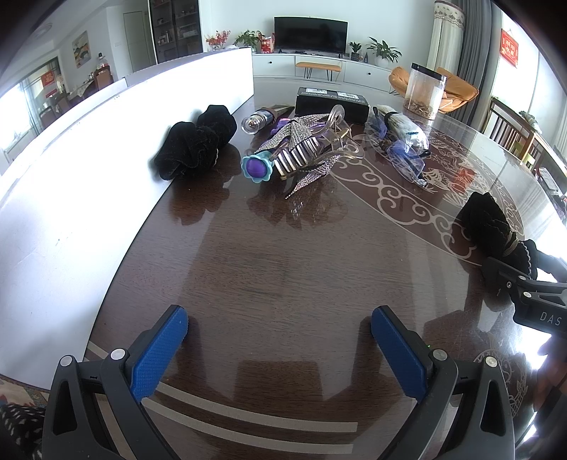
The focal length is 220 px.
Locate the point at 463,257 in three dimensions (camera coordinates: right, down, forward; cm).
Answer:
(15.5, 0.9, 13.3)

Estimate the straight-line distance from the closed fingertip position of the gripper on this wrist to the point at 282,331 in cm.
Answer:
2.4

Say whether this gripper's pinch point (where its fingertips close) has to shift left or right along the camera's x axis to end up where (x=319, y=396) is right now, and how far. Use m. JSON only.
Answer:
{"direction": "right", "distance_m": 0.021}

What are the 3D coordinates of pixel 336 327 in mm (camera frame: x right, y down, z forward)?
(32, 45, 110)

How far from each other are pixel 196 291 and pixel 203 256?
0.03m

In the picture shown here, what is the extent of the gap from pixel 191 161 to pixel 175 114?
55 mm

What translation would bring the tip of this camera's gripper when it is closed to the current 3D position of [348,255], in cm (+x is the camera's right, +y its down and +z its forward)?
(4.6, -2.8, 0.6)

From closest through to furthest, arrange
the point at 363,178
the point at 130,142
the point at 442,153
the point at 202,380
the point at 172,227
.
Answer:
the point at 202,380
the point at 130,142
the point at 172,227
the point at 363,178
the point at 442,153

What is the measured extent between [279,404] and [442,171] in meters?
0.29

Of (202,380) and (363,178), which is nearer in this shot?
(202,380)

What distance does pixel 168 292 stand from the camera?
0.12 meters

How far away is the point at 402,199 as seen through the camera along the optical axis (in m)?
0.17

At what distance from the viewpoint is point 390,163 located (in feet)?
0.66

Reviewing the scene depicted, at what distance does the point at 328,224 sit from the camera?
0.15m

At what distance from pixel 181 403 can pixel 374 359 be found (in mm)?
106

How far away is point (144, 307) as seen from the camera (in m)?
0.12

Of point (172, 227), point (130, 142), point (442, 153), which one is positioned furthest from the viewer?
point (442, 153)

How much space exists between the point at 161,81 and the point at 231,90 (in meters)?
0.16

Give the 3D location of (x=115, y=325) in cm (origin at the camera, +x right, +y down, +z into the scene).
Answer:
(-10.5, 5.1, 10.6)

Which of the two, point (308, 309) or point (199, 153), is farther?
point (199, 153)

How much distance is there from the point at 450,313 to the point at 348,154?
0.14 metres

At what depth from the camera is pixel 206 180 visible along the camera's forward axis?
0.18 metres

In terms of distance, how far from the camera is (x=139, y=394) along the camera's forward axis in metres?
0.05

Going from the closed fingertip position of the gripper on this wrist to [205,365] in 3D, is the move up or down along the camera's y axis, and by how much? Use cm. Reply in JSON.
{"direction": "down", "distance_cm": 2.8}

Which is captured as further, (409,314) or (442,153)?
(442,153)

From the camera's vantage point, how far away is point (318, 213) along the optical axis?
0.16m

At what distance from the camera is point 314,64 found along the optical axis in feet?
5.77
